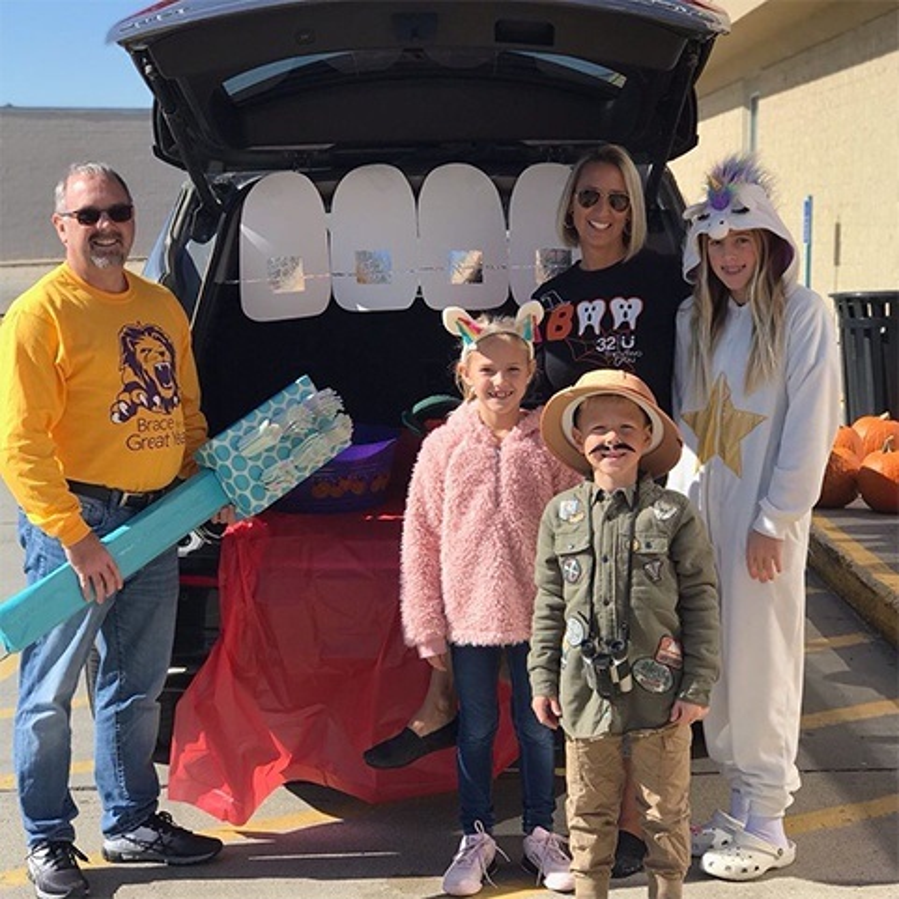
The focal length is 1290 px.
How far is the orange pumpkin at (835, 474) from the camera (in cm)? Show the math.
Opposite edges: (845, 448), (829, 509)
Real size: about 34.0 cm
Apparent size = sqrt((845 - 829)^2 + (509 - 448)^2) = 63 px
Depth = focal length * real size / apparent size = 1290 * 34.0 / 63 = 696.2 cm
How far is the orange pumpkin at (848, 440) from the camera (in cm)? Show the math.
Opposite edges: (834, 441), (862, 453)
Real size: about 17.1 cm
Apparent size = sqrt((862 - 834)^2 + (453 - 441)^2) = 30 px
Depth = focal length * real size / apparent size = 1290 * 17.1 / 30 = 735.3 cm
